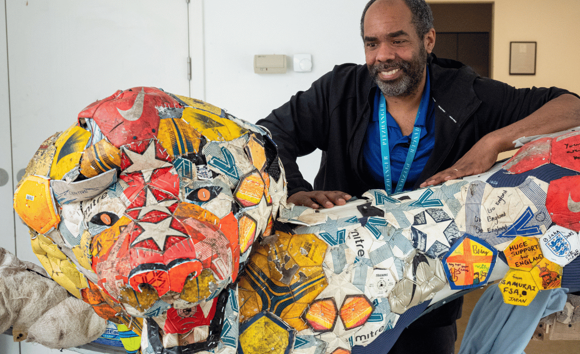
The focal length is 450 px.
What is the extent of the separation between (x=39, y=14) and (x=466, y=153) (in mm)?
2050

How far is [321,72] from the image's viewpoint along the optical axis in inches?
85.0

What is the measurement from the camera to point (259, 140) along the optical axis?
692 mm

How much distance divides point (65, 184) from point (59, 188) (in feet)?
0.05

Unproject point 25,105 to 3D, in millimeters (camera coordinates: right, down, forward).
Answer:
(-1270, -342, 2178)

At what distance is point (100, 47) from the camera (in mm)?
2159

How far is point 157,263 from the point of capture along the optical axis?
0.50 metres

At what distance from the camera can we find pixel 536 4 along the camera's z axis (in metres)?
4.24

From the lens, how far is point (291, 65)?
216cm

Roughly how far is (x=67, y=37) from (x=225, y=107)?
807mm

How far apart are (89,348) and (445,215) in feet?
2.53

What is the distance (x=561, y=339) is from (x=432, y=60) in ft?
2.62

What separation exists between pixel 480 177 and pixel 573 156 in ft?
0.51

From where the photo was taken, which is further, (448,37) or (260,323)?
(448,37)

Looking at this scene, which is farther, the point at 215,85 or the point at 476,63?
the point at 476,63

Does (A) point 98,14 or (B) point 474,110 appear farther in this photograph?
(A) point 98,14

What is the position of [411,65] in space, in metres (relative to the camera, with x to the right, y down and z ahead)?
(0.34, -0.31, 1.26)

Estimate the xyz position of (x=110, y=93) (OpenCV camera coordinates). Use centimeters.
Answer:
(-87, -41, 220)

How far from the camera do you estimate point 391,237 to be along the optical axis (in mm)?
767

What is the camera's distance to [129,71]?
2179 millimetres

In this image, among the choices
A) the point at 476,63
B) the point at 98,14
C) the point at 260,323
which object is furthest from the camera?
the point at 476,63

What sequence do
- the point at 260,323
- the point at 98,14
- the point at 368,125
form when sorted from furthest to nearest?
the point at 98,14
the point at 368,125
the point at 260,323

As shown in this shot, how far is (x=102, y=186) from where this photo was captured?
592 mm
